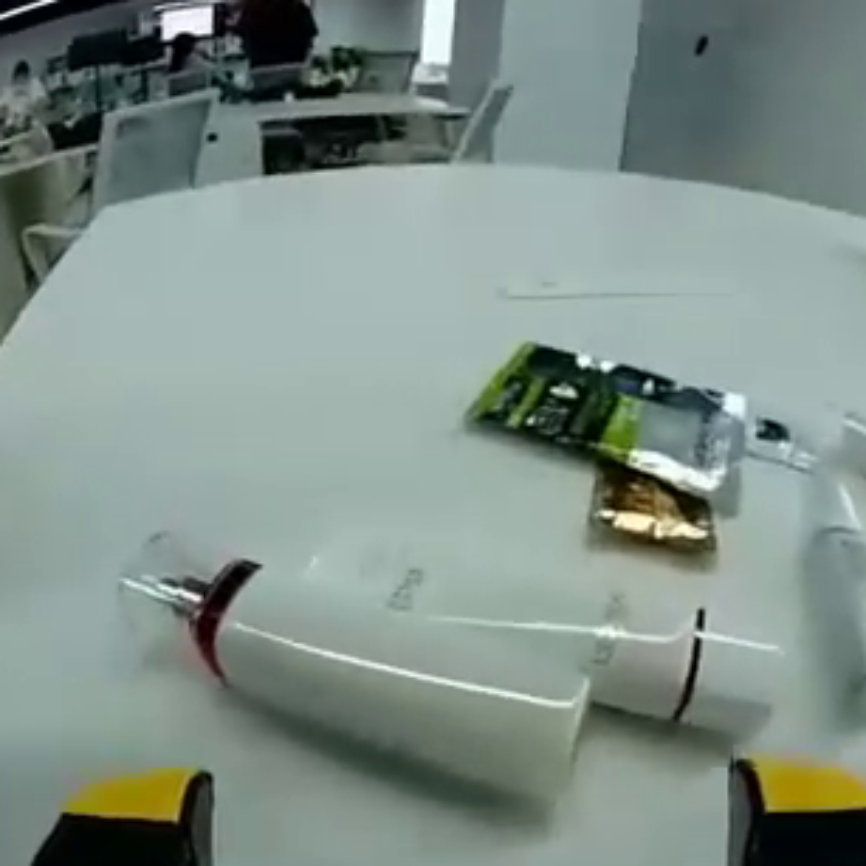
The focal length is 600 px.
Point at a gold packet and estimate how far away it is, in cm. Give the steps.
Location: (636, 509)
Edge pixels: (594, 495), (712, 526)
Apparent size = √((712 − 594)² + (526 − 495)²) = 122 px
Physical size ≈ 6.2 cm
Depth = focal length × physical size / apparent size = 600 × 6.2 / 122 = 30.5 cm
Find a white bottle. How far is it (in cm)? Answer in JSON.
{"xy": [483, 709], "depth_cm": 16.8}
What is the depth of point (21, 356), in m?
0.382
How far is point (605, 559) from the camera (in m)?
0.265
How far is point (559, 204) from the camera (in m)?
0.752
